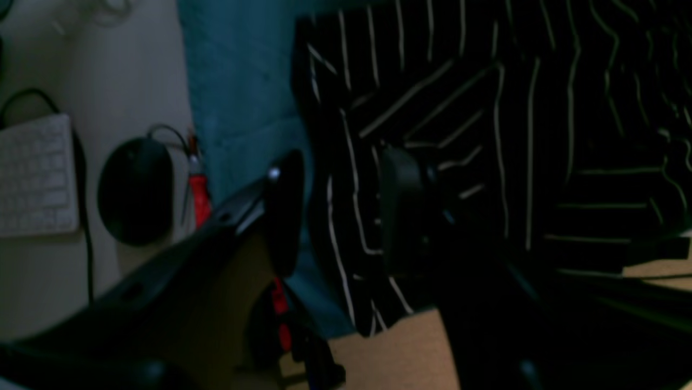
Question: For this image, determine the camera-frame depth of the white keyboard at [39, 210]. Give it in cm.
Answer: 31.3 centimetres.

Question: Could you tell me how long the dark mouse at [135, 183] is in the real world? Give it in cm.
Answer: 10.6 centimetres.

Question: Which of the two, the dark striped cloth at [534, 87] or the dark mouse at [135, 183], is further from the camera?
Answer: The dark mouse.

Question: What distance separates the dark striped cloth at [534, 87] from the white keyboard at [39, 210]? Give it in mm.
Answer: 507 millimetres.

